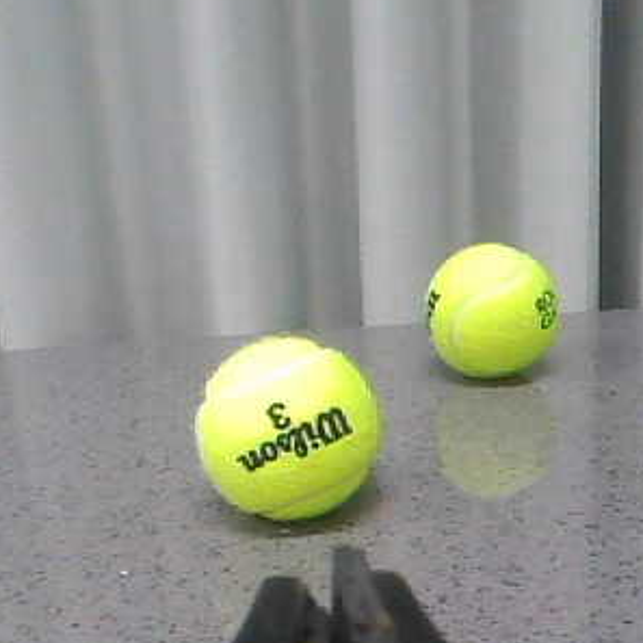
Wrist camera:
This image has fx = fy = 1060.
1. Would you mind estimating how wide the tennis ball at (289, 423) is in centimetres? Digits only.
6.3
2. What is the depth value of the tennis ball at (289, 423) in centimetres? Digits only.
36.4
